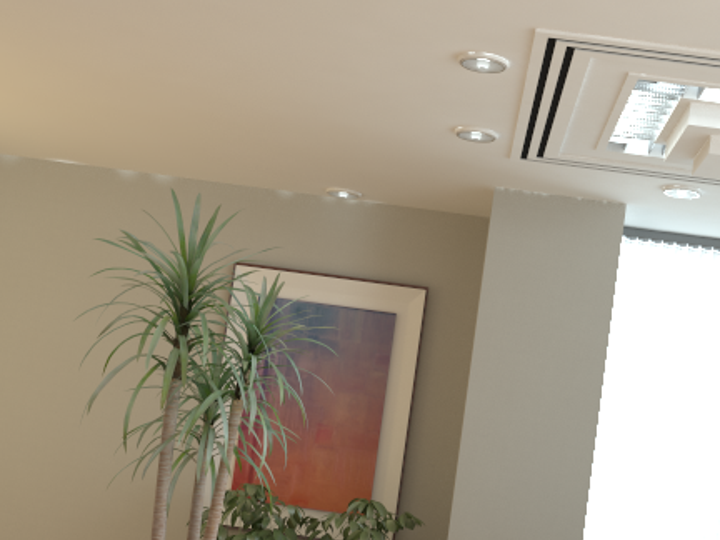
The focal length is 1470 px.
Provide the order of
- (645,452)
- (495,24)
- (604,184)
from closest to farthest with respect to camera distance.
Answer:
(495,24) < (604,184) < (645,452)

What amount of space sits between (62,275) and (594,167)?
380 centimetres

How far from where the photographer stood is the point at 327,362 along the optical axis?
31.7ft

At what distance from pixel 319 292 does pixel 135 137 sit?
1.62m

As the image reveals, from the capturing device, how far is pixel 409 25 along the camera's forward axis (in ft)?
20.2

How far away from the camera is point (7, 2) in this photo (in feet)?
21.9

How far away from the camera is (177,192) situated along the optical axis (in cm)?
993

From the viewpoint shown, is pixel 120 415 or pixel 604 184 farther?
pixel 120 415

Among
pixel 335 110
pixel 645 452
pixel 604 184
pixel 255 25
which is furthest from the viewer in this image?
pixel 645 452

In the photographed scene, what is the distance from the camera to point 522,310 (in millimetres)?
8740

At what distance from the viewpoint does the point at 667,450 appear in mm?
9309

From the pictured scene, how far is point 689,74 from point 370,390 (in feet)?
13.0

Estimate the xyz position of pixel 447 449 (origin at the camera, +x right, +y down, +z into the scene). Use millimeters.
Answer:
(574, 1174, 9559)

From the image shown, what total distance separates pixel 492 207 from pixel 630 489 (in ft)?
6.80

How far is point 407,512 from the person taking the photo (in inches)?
353

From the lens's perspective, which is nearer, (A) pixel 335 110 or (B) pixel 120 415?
(A) pixel 335 110

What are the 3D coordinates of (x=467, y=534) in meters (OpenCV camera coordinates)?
(0.63, 1.56, 8.55)

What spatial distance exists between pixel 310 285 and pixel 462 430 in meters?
1.67

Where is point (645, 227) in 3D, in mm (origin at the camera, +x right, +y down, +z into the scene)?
(1824, -267, 9391)

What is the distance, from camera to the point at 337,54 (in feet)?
22.0

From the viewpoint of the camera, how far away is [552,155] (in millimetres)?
7876

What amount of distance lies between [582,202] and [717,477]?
6.64 ft

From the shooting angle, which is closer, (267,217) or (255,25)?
(255,25)
